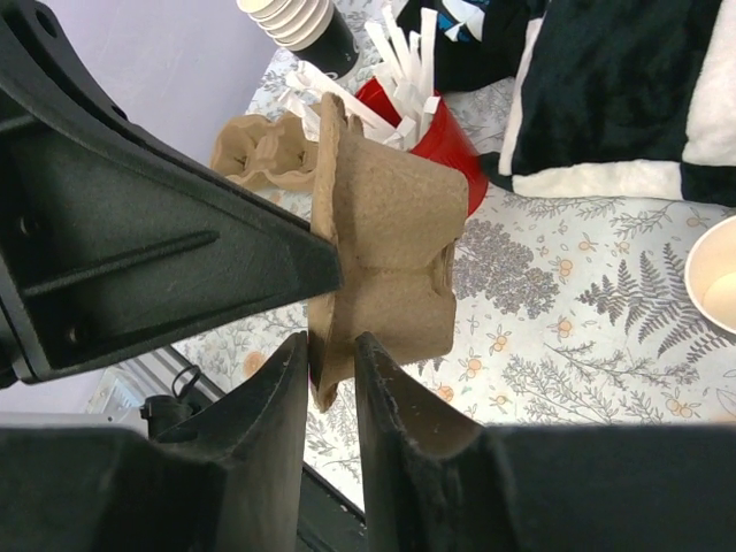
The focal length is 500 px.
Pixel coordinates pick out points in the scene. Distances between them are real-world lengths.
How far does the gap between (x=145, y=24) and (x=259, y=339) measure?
470 millimetres

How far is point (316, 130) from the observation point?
44.0 centimetres

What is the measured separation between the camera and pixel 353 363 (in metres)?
0.156

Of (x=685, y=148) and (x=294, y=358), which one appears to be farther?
(x=685, y=148)

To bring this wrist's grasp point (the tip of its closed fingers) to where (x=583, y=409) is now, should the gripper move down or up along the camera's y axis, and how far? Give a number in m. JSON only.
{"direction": "down", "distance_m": 0.101}

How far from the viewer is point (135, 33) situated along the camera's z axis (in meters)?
0.671

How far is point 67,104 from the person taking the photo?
4.53 inches

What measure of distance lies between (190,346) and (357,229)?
2.149 ft

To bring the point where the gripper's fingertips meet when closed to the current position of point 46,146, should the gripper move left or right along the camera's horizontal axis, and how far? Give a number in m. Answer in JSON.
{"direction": "left", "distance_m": 0.069}

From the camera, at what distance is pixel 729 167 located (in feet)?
1.306

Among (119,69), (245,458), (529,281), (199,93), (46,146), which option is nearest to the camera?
(245,458)

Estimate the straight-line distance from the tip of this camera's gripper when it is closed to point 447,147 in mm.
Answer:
358

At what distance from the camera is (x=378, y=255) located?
0.147 m

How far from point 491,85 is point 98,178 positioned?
551 mm

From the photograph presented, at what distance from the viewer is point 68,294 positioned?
0.127m

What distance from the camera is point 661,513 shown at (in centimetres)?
3.1

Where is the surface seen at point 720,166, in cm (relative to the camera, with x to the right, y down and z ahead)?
(27.2, -8.5, 40.2)

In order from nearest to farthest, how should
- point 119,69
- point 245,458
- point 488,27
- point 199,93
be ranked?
point 245,458 → point 488,27 → point 119,69 → point 199,93

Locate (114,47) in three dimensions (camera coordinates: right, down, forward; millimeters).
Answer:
(-347, -312, 655)

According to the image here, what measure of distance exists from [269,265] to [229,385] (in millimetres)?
583

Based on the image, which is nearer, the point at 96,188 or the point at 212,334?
the point at 96,188

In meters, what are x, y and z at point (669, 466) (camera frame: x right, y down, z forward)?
(0.019, 0.012, 0.033)

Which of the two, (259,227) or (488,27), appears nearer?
(259,227)

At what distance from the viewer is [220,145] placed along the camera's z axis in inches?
27.11

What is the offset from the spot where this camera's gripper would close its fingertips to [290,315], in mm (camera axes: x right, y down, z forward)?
(-92, 32, 500)

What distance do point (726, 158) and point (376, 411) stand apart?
418 mm
